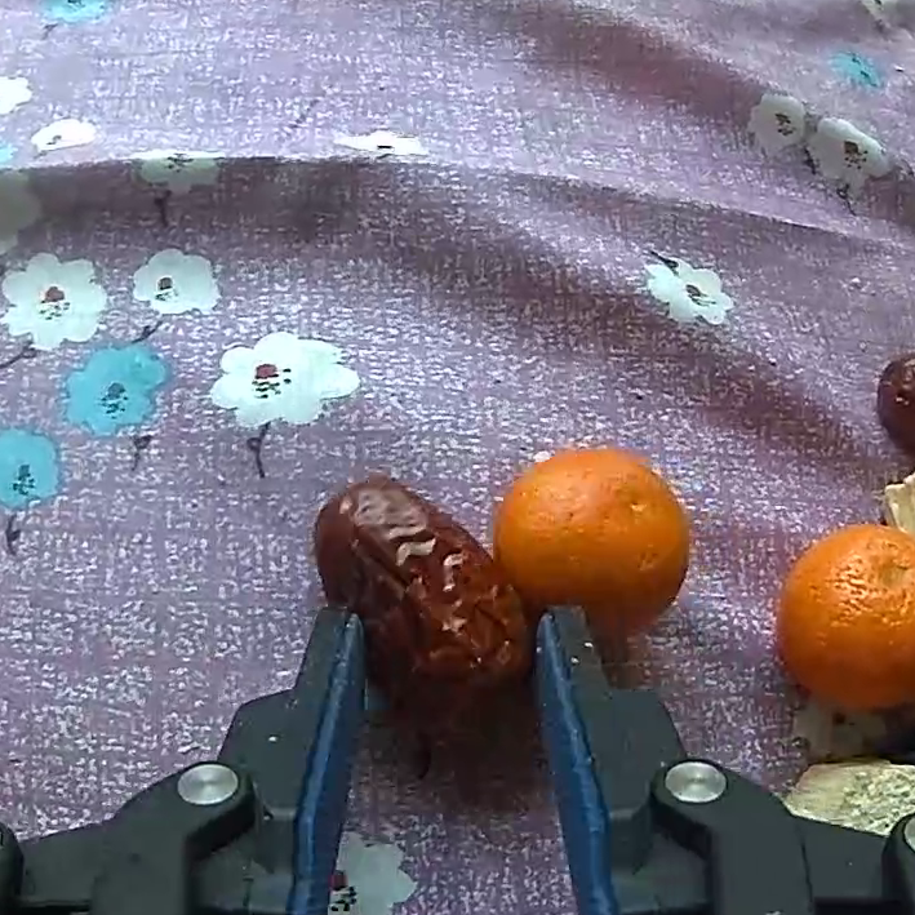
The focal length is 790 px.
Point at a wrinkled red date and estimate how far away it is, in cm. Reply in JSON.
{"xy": [448, 634], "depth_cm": 11.9}
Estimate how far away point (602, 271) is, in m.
0.169
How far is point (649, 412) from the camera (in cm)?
16.6
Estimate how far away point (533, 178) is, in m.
0.176
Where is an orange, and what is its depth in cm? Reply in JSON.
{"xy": [864, 616], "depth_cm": 12.6}
